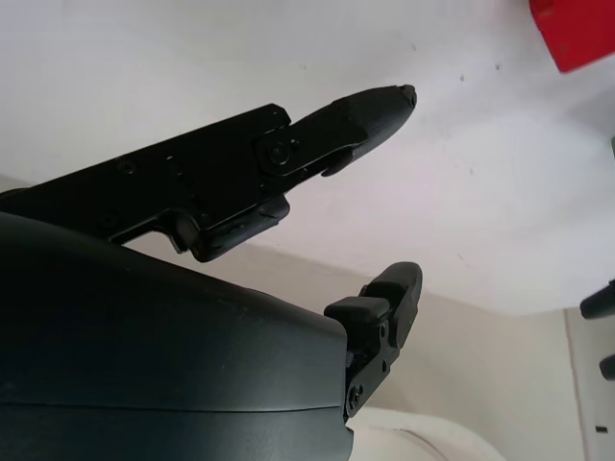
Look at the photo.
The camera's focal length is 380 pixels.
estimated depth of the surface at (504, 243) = 20.3 inches
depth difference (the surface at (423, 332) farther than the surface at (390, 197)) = 14.5 inches
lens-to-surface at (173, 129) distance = 14.7 inches
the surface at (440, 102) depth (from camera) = 12.0 inches
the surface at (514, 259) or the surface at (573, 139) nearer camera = The surface at (573, 139)
